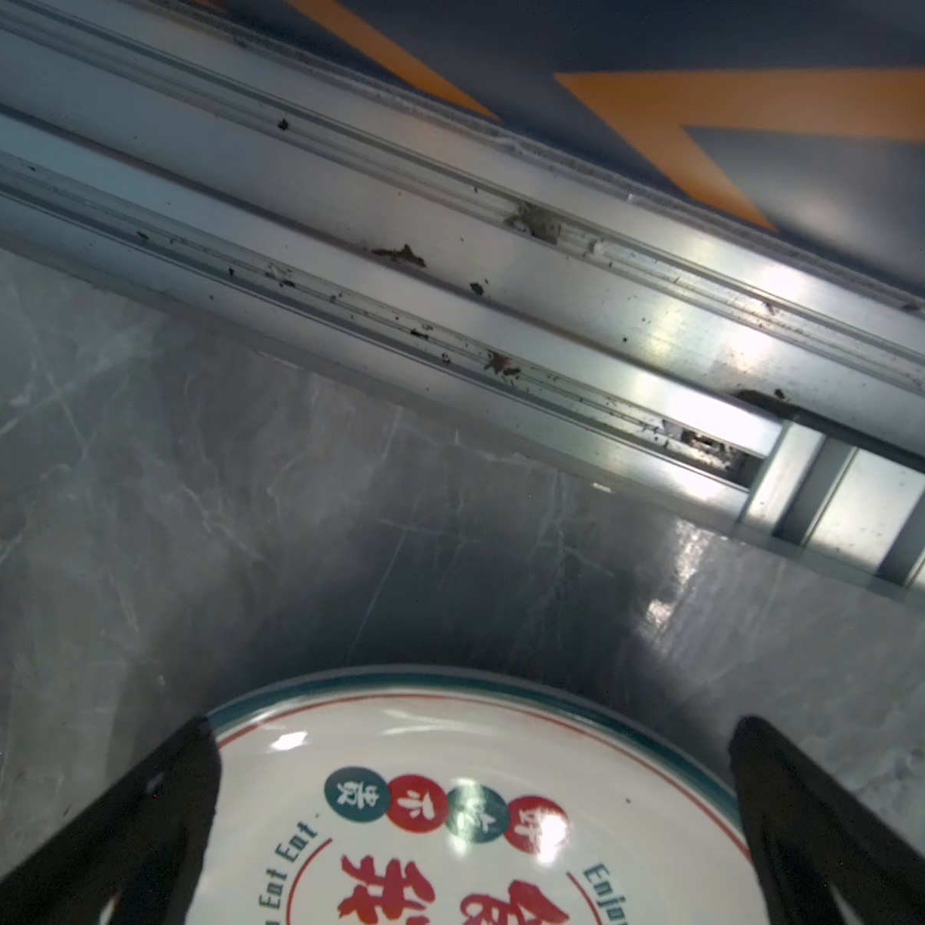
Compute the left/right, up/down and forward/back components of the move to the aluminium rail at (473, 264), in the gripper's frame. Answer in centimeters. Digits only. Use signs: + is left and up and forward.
0.2, 7.0, 6.7

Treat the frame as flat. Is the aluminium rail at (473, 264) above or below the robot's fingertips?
above

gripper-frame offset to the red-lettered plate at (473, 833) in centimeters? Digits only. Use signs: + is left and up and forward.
0.1, -6.4, 2.1

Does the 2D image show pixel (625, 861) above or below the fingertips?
below

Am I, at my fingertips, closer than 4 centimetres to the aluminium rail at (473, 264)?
no

